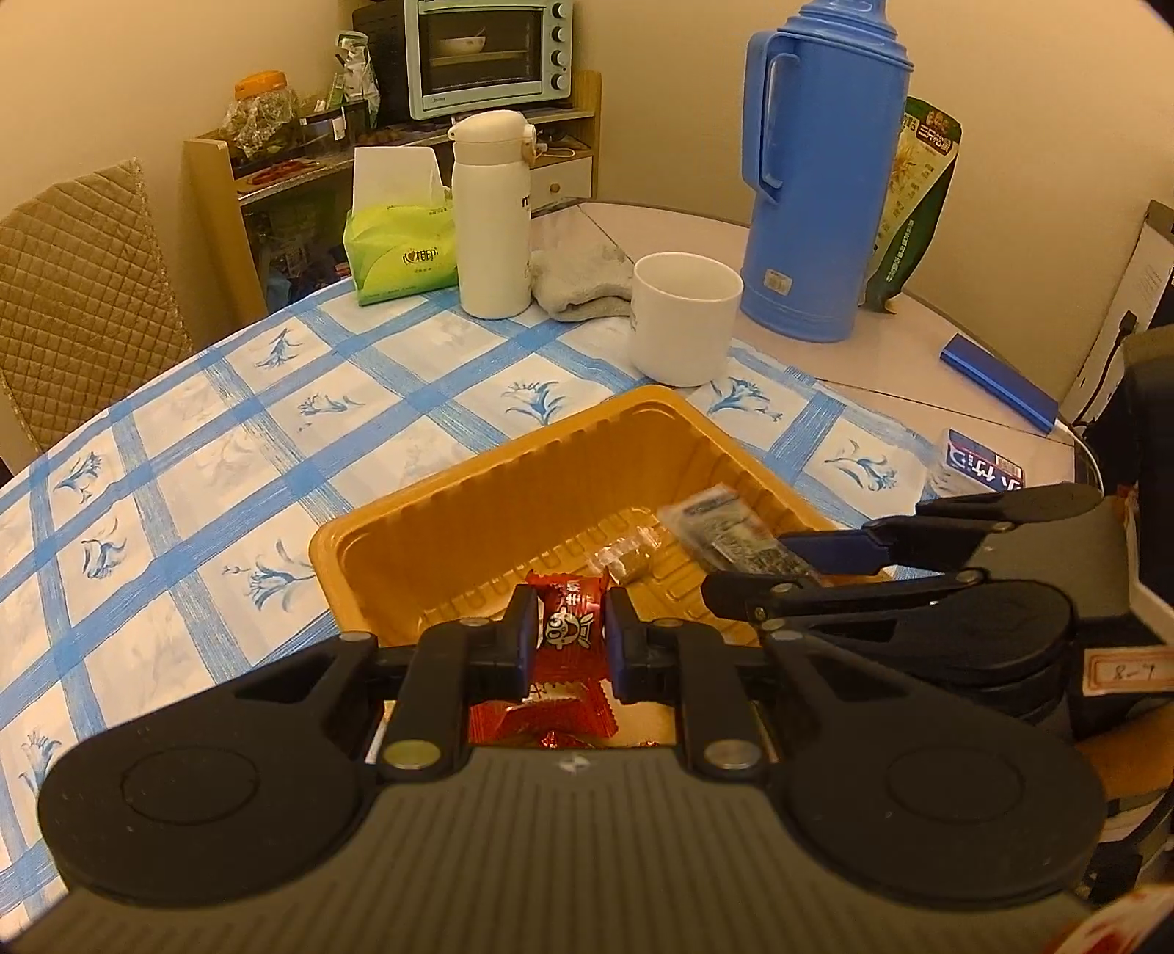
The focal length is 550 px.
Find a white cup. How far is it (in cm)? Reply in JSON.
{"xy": [679, 319], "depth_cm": 37.4}
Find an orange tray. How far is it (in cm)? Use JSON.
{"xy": [438, 551], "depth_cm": 26.7}
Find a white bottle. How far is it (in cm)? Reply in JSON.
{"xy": [491, 144], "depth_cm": 38.1}
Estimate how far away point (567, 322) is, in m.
0.489
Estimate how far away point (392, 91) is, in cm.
92.0
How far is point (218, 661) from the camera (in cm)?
24.6
